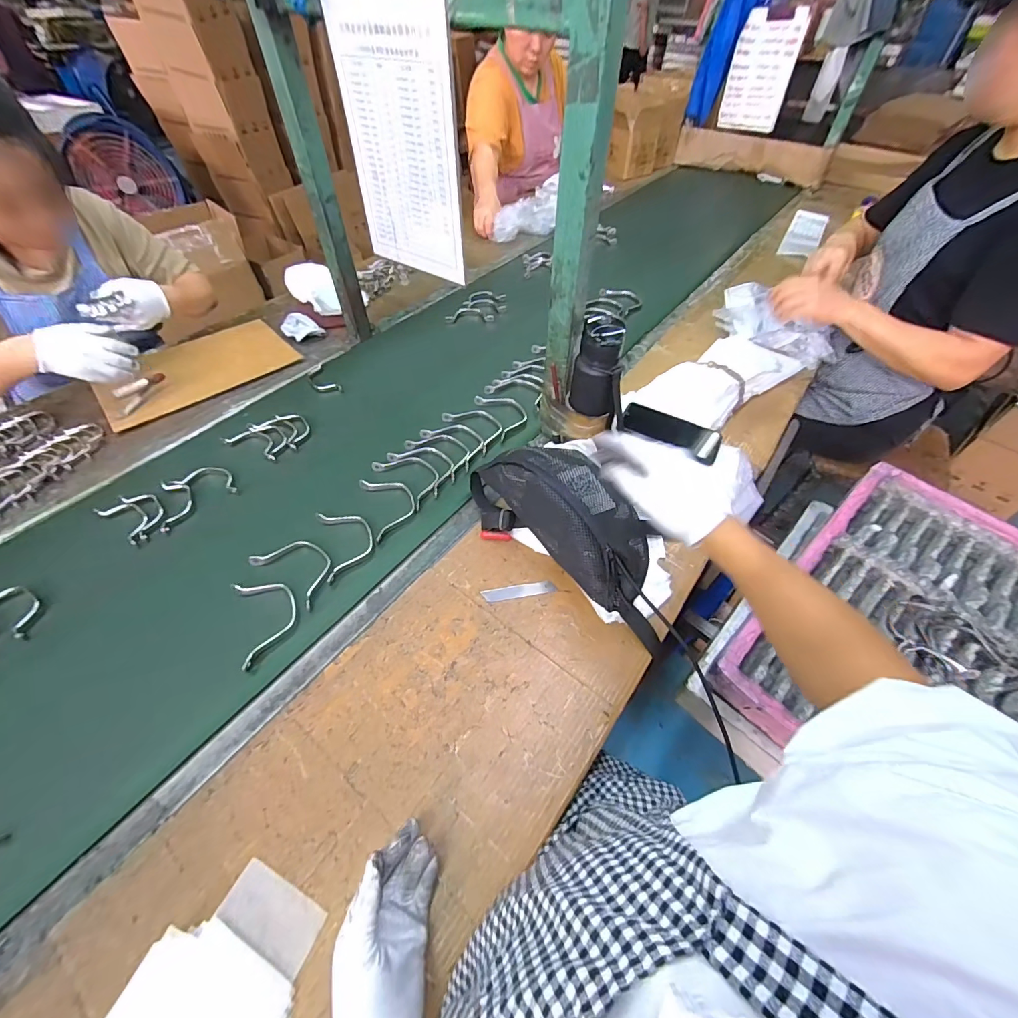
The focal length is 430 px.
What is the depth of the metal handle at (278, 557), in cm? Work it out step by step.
Endpoints: (249, 558), (312, 609)
True size ≈ 11.6 cm
Size in pixels = √((312 - 249)² + (609 - 558)²) = 81 px
Distance = focal length · true size / size in pixels = 430 · 11.6 / 81 = 61.6 cm
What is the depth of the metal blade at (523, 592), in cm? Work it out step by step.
Endpoints: (482, 597), (555, 586)
True size ≈ 10.4 cm
Size in pixels = √((555 - 482)² + (597 - 586)²) = 74 px
Distance = focal length · true size / size in pixels = 430 · 10.4 / 74 = 60.4 cm
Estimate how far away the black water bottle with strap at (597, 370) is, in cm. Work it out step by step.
Endpoints: (600, 313), (592, 419)
True size ≈ 16.0 cm
Size in pixels = √((600 - 592)² + (419 - 313)²) = 106 px
Distance = focal length · true size / size in pixels = 430 · 16.0 / 106 = 64.9 cm
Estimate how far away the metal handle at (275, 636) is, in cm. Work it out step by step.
Endpoints: (248, 586), (248, 672)
True size ≈ 11.4 cm
Size in pixels = 672 - 586 = 86 px
Distance = focal length · true size / size in pixels = 430 · 11.4 / 86 = 57.0 cm
